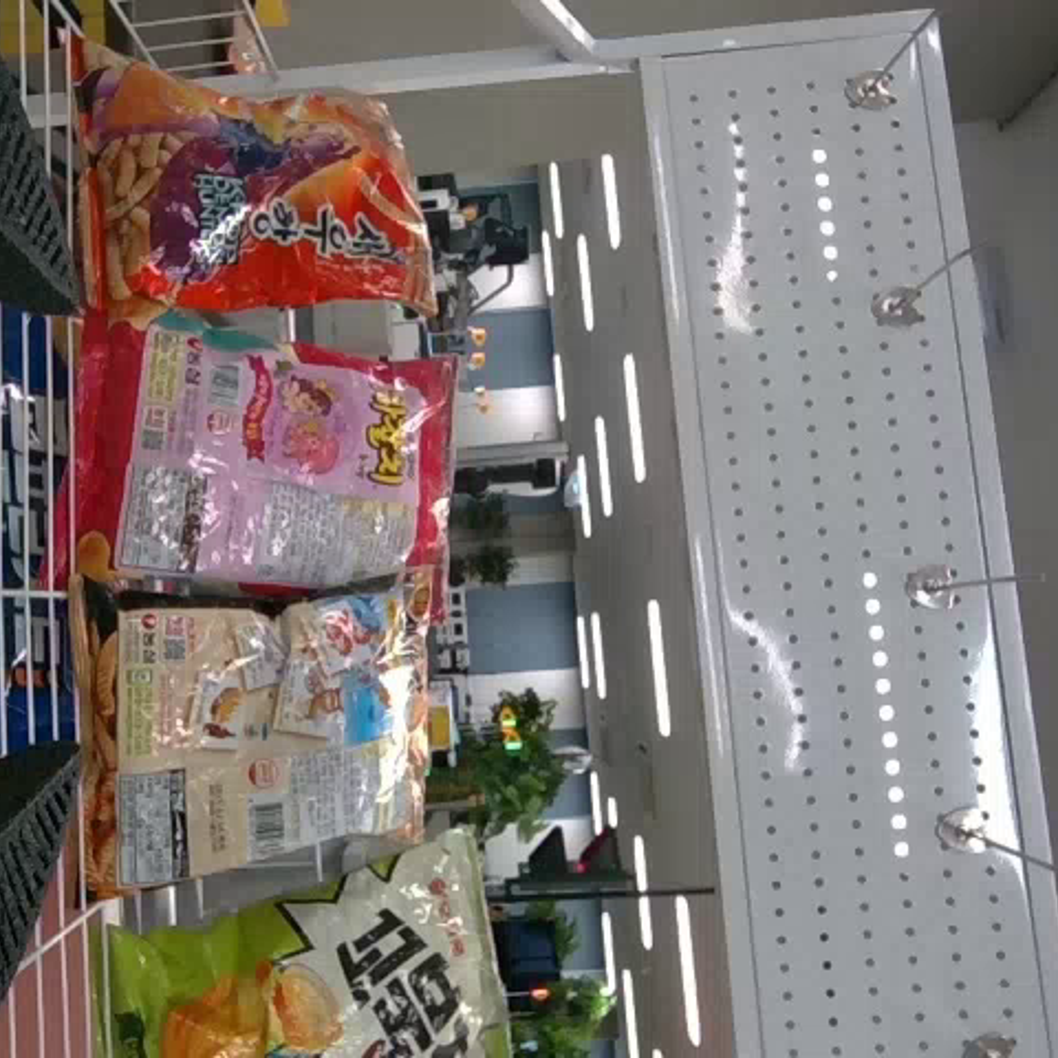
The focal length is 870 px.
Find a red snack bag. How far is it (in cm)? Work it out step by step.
Position in the image: (225, 203)
Edges: (84, 176), (408, 176)
Apparent size = 408 - 84 = 324 px
Real size: about 19.1 cm
Depth = focal length * real size / apparent size = 870 * 19.1 / 324 = 51.3 cm
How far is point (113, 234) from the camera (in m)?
0.47
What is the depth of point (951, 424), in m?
0.51
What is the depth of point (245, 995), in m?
0.46
